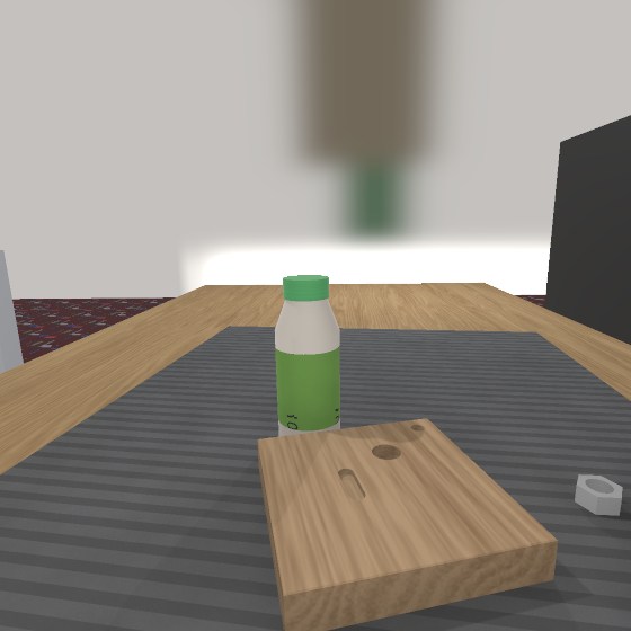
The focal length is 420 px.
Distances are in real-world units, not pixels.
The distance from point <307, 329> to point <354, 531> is 0.119 metres.
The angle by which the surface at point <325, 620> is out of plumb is 0 degrees.
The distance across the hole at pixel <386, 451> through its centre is 0.016 metres.
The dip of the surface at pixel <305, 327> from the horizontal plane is 69 degrees.
